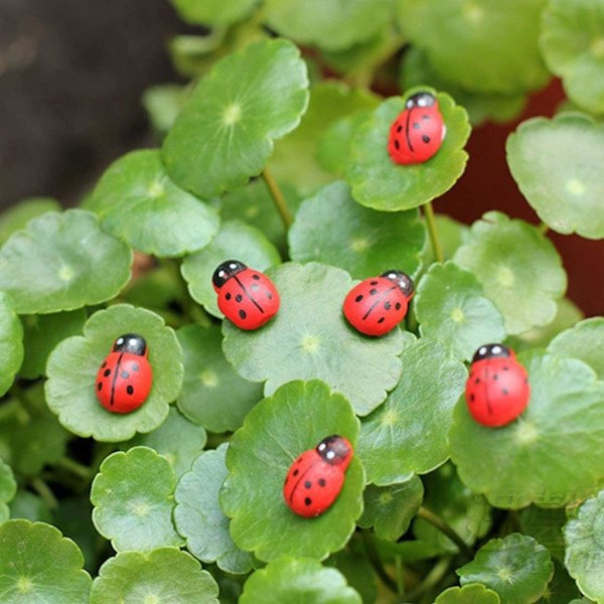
[INFO] the leaf stem at (278, 198)-the green leaf at (315, 339) closer to camera: the green leaf
[INFO] required jaw opening for the green leaf at (315, 339): 28 millimeters
[INFO] object width the wooden ladybug figurine at (317, 476): 8 millimeters
[INFO] width across the red ladybug at (496, 386): 9 millimeters
[INFO] farther one between the plant stem at (433, 232) and the wooden ladybug figurine at (317, 476): the plant stem
[INFO] the red ladybug at (496, 386) distance to camera: 204 millimeters
